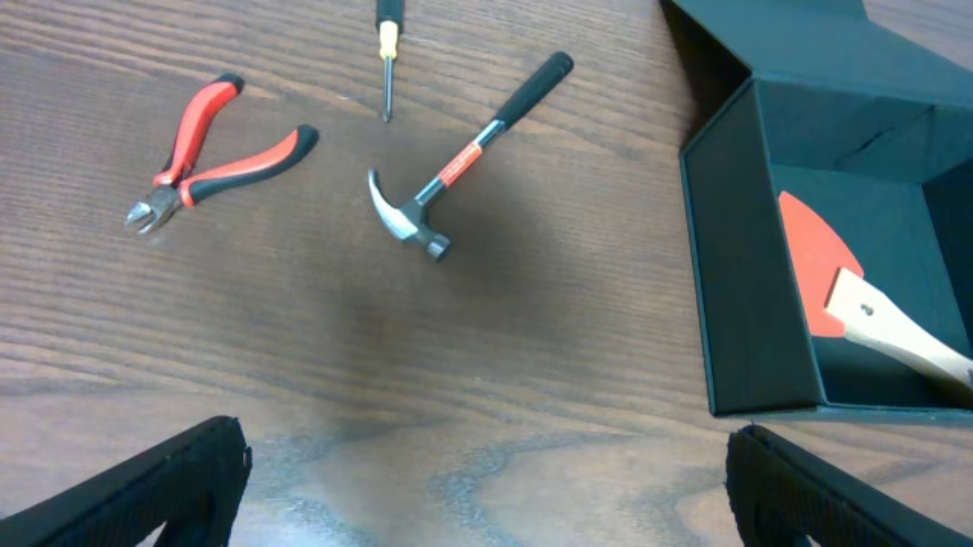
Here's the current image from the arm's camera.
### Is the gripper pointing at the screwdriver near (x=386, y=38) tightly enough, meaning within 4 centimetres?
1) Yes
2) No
2)

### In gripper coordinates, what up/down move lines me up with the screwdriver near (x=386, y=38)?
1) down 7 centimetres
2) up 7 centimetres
2)

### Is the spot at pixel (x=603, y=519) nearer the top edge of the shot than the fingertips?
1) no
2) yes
1)

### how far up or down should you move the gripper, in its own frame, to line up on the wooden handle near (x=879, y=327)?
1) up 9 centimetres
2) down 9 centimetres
2)

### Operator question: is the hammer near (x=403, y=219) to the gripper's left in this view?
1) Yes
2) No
1)

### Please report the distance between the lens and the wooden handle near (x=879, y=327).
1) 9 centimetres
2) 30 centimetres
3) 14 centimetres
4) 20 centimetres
2)

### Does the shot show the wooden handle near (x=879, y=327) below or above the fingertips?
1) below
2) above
2)

